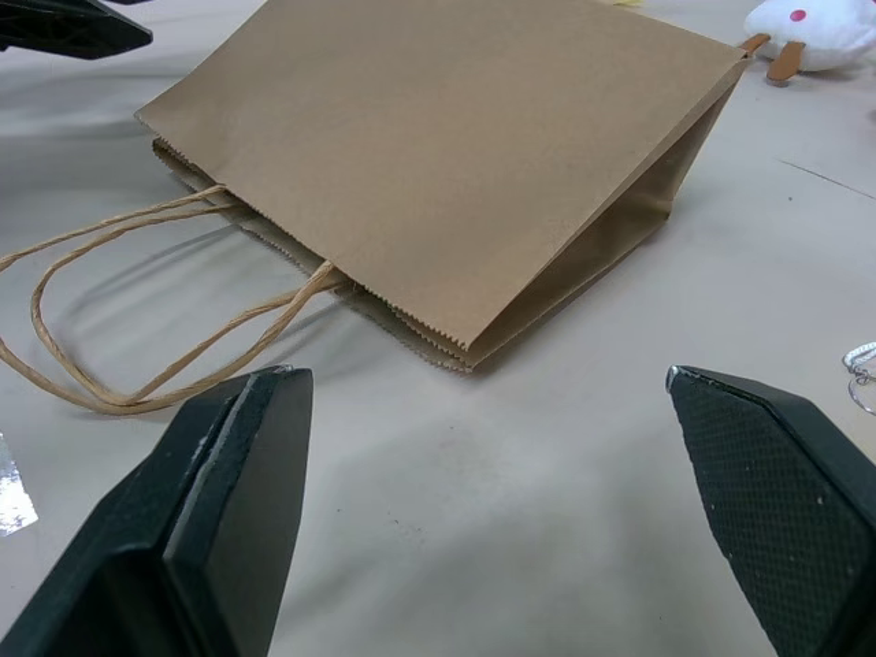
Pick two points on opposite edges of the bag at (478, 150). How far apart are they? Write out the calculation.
Physical span ≈ 19.3 cm
Endpoints: (241, 28), (646, 237)
Apparent span = √((646 - 241)² + (237 - 28)²) = 456 px
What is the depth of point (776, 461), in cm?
7.0
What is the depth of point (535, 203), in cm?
15.6
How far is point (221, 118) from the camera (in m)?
0.21
